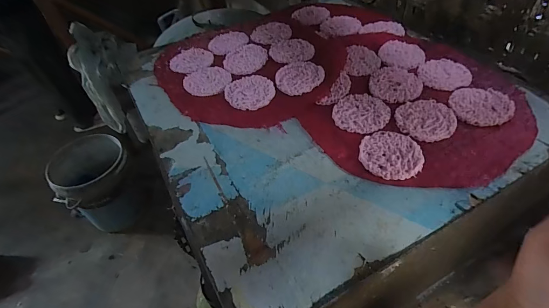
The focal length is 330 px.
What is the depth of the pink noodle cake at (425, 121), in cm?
45.9
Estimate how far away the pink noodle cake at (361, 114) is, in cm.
48.0
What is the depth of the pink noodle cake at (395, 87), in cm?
51.6
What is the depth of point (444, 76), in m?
0.522
